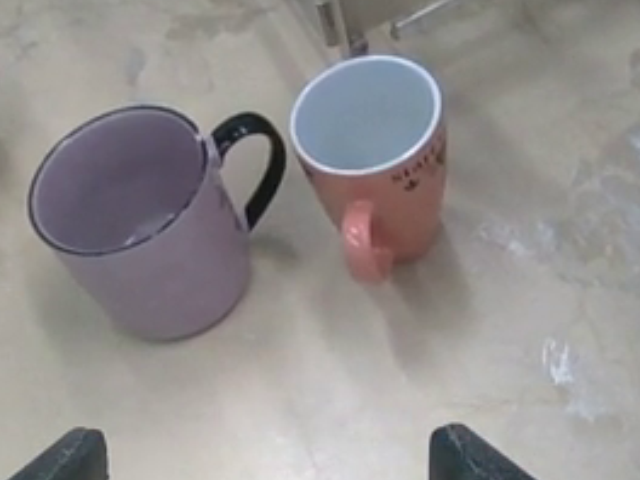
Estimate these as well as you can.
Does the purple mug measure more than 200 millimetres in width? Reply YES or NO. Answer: NO.
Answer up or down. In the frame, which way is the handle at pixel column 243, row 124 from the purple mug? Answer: up
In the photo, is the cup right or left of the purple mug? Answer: right
